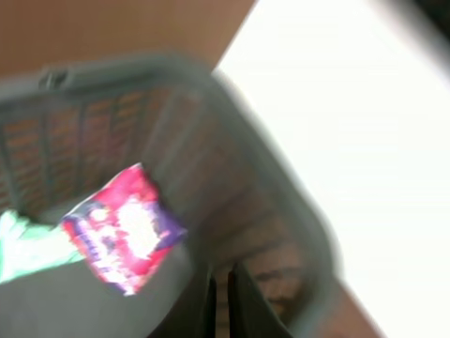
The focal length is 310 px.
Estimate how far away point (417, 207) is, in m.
0.463
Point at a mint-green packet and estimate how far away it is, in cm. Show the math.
Position in the image: (34, 248)
Endpoints: (20, 216), (37, 271)
Apparent size = sqrt((37 - 20)**2 + (271 - 216)**2) = 58 px
Physical size ~ 7.1 cm
Depth = focal length * physical size / apparent size = 310 * 7.1 / 58 = 37.9 cm
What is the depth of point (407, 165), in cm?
45.6
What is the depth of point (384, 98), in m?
0.453
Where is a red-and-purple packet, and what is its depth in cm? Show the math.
Position in the image: (123, 230)
Endpoints: (97, 192), (156, 269)
Apparent size = sqrt((156 - 97)**2 + (269 - 192)**2) = 97 px
Physical size ~ 13.4 cm
Depth = focal length * physical size / apparent size = 310 * 13.4 / 97 = 42.8 cm
